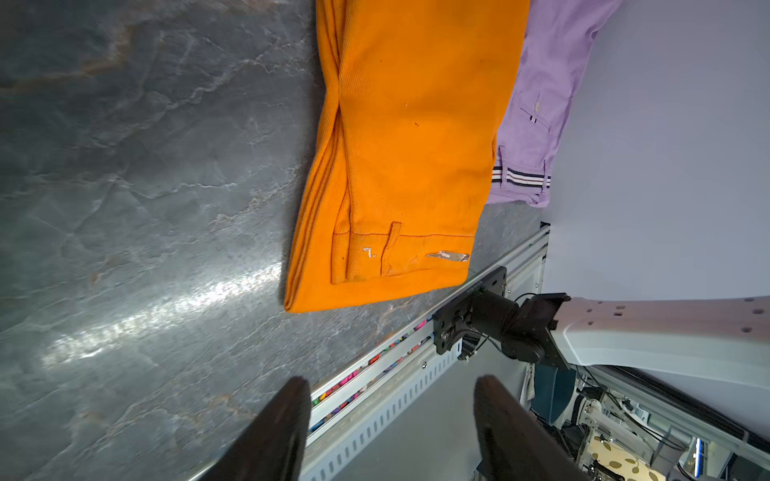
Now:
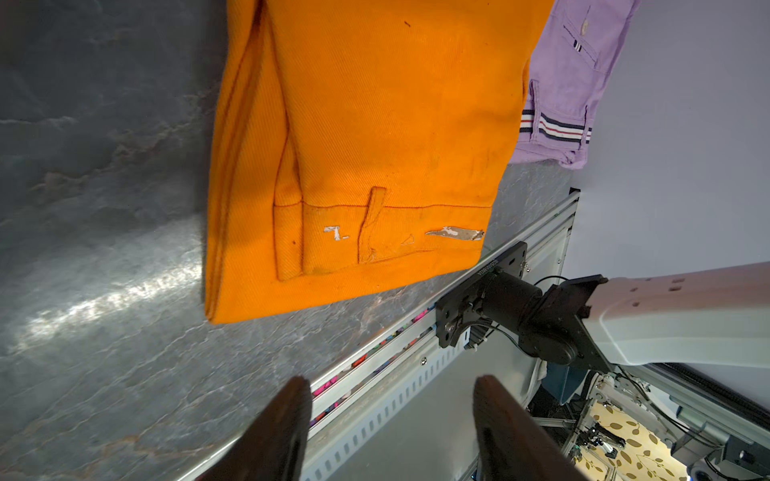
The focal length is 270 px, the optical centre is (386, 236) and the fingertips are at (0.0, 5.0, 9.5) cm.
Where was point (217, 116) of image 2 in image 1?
[309, 180]
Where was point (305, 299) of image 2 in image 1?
[344, 300]
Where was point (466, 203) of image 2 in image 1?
[455, 233]
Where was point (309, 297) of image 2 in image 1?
[346, 299]
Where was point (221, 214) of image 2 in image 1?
[306, 238]
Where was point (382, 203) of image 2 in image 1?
[398, 232]
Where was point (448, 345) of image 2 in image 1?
[444, 352]
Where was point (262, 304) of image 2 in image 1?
[319, 300]
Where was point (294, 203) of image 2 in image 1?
[345, 232]
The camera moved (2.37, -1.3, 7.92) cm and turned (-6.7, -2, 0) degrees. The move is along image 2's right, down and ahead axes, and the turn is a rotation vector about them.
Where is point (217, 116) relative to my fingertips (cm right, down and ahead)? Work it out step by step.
Match in image 1: (309, 180)
Lens distortion: small
Without the rotation = (309, 180) rotated by (6.7, 2, 0) degrees = (317, 147)
Disparity in x = 317 - 217 = 100 px
Pixels from centre = 317 - 386 = -69 px
Depth = (focal length * move right - pixels from centre * move ahead) / disparity = (270 * 2.37 - (-69) * 7.92) / 100 = (639.9 - (-546.48)) / 100 = 1186.38 / 100 = 11.9 cm
Right of the camera ≈ -7.4 cm
Down from the camera ≈ -5.0 cm
Offset = (right, down, depth) - fingertips = (-7.4, -5.0, 11.9) - (0.0, 5.0, 9.5) = (-7.4, -10.0, 2.4) cm
If I closed now, would that point be between the fingertips? no
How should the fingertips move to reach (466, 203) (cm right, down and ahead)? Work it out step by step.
Match in image 1: (455, 233)
Lens distortion: small
Without the rotation = (455, 233) rotated by (6.7, 2, 0) degrees = (466, 201)
Disparity in y = 201 - 203 = -2 px, too small to triangulate
Depth by eye ≈ 22.9 cm
Right of the camera ≈ 6.8 cm
Down from the camera ≈ -2.6 cm
Offset = (right, down, depth) - fingertips = (6.8, -2.6, 22.9) - (0.0, 5.0, 9.5) = (6.8, -7.6, 13.4) cm
If I closed now, would that point be between the fingertips? no
